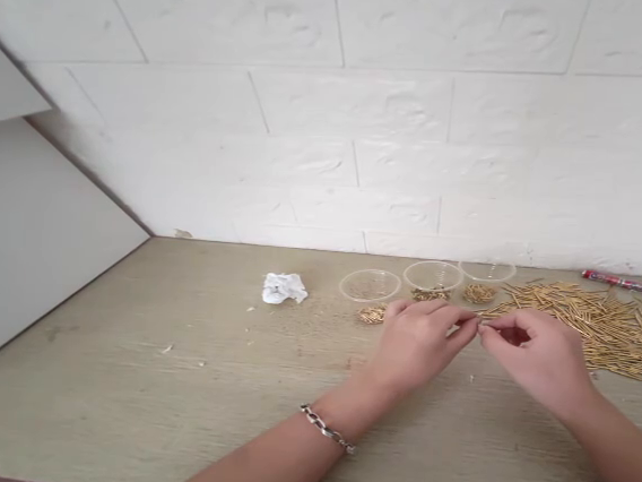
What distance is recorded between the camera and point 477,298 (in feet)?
1.35

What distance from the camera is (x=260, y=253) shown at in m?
0.59

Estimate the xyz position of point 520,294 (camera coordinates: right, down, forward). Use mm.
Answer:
(254, 85, 412)

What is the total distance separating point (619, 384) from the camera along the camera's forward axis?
269 millimetres

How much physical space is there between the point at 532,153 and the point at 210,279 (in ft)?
1.49

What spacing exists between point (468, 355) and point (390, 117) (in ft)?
1.11

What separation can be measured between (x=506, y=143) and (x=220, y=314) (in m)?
0.41

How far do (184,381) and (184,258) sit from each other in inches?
11.09

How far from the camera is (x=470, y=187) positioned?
0.43 metres

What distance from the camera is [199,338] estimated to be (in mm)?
430

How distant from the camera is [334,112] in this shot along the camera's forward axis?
42.2 cm

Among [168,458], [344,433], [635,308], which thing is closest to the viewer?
[344,433]

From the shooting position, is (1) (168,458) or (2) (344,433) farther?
(1) (168,458)

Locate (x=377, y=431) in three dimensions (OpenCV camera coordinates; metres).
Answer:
(0.044, 0.215, 0.275)

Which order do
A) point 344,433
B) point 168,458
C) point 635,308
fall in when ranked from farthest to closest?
point 635,308 > point 168,458 > point 344,433

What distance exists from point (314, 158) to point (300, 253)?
0.19 meters

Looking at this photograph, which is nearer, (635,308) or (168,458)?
(168,458)

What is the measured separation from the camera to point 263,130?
0.47m

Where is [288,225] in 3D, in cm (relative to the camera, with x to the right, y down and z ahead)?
(-4.3, -2.7, 57.1)

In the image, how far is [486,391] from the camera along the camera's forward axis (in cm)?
29.1

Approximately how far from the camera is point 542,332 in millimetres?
233

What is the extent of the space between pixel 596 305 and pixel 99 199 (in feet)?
2.84
